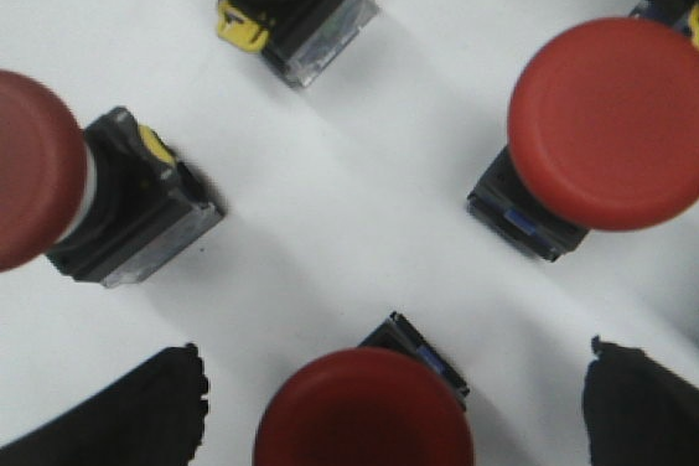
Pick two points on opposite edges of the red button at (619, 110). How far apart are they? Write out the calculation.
Physical size ≈ 3.7 cm
Edges: (619, 19), (619, 229)
Apparent size = 229 - 19 = 210 px
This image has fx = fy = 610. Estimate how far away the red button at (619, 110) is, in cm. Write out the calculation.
Distance from the camera = focal length · physical size / apparent size = 610 · 3.7 / 210 = 10.7 cm
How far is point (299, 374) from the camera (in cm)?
10.8
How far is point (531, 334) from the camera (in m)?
0.176
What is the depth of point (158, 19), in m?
0.188
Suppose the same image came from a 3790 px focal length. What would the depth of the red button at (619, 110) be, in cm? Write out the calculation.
Distance from the camera = focal length · physical size / apparent size = 3790 · 3.7 / 210 = 66.8 cm
